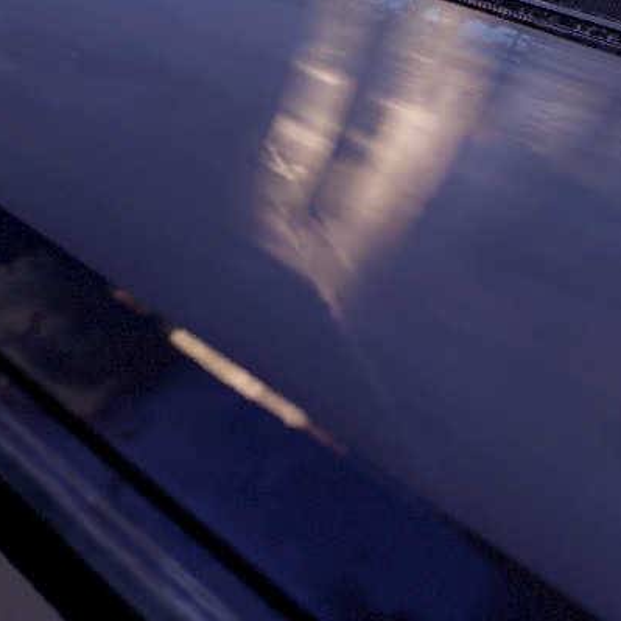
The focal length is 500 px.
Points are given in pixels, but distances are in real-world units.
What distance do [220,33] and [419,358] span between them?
2.33 ft

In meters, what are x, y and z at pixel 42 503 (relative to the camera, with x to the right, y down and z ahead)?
(-0.14, 0.10, 0.26)

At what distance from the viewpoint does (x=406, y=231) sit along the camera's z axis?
394 millimetres

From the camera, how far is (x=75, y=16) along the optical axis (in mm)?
657

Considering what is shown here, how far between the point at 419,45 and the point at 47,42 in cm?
85

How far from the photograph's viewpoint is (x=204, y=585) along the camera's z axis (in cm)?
24

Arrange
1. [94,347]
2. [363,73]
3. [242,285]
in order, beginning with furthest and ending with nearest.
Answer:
[363,73], [242,285], [94,347]

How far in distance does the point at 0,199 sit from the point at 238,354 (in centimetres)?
19

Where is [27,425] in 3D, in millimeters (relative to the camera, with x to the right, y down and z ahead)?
(-157, 63, 281)

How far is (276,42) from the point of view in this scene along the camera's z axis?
0.81 m

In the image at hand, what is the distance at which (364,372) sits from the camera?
0.86 ft

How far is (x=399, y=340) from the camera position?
29 cm

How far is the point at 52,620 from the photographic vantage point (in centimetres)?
42

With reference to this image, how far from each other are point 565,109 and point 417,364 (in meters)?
0.87

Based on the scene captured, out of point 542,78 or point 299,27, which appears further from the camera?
point 542,78

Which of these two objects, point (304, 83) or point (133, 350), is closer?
point (133, 350)

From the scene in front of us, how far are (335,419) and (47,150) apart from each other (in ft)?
0.97

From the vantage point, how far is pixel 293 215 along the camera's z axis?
37cm

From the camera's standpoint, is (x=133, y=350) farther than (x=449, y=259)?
No

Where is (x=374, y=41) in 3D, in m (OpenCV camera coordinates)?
(0.14, -0.58, 1.03)

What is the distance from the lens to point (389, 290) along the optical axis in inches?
12.8

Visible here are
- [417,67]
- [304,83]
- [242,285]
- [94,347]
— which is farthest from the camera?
[417,67]

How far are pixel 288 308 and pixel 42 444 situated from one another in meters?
0.15
